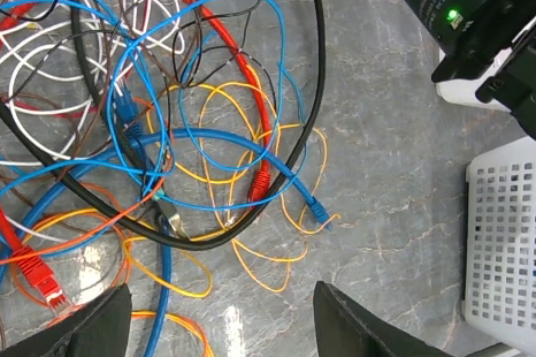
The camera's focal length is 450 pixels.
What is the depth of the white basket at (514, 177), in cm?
46.1
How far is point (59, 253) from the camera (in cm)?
26.3
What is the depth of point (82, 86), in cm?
27.7
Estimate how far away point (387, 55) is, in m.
0.440
